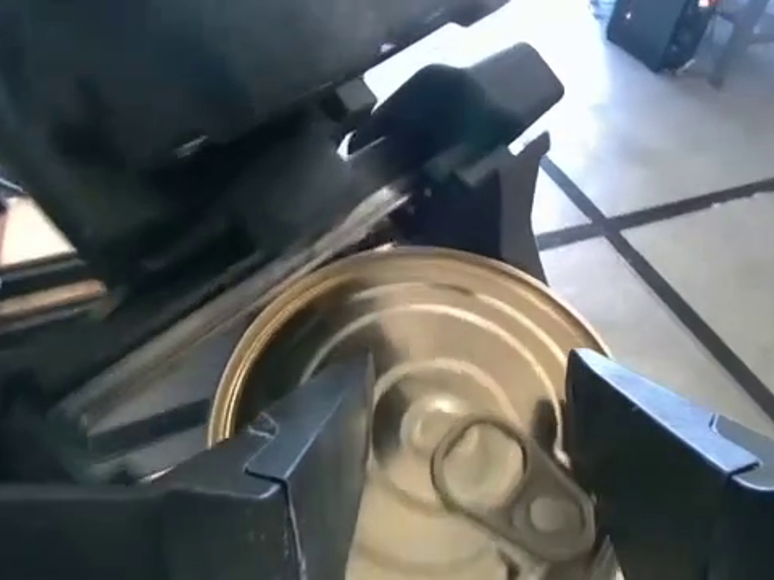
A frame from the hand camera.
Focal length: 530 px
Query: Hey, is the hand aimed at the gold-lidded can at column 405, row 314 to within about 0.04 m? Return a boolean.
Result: True
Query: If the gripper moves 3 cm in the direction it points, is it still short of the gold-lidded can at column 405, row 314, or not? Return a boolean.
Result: False
